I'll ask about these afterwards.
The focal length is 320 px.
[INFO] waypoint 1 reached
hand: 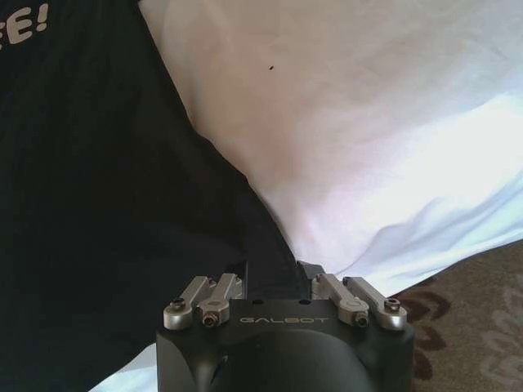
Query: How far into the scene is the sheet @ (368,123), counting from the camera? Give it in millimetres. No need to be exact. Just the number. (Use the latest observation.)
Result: 226
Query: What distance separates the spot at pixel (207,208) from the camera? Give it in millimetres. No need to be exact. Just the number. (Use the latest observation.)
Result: 250
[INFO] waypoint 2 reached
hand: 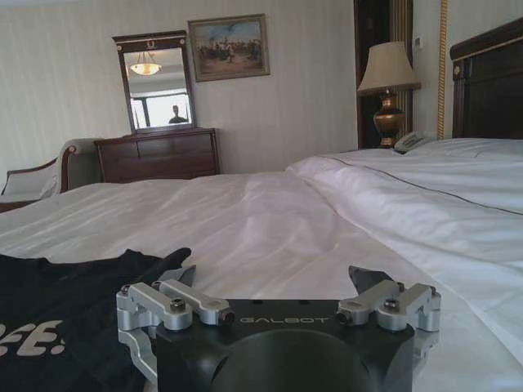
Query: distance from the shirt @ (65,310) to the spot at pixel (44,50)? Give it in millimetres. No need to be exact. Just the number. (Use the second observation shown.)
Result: 3796
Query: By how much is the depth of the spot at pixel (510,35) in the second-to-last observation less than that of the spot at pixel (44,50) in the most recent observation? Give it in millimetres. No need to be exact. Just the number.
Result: 3031
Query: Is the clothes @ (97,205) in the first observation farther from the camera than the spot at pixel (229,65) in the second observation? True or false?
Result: false
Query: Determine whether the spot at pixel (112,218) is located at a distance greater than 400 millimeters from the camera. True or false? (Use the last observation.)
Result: true
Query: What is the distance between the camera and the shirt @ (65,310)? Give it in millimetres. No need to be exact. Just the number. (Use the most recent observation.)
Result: 440
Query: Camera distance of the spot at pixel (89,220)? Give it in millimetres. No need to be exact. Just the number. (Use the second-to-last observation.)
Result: 263
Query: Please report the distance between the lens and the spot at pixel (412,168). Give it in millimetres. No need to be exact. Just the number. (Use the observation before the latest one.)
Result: 231
